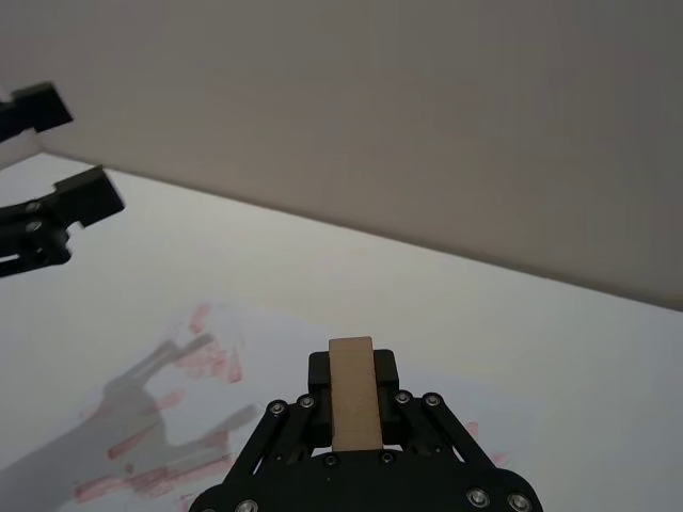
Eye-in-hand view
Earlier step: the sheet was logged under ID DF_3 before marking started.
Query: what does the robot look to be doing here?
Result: It seems to be making red marks on a white sheet, possibly by stamping with a tan block.
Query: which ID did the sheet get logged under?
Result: DF_3
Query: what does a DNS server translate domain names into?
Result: IP addresses
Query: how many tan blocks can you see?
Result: There is one tan block.
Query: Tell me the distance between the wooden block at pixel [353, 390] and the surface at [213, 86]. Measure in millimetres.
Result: 398
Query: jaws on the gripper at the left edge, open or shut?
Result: They are open.
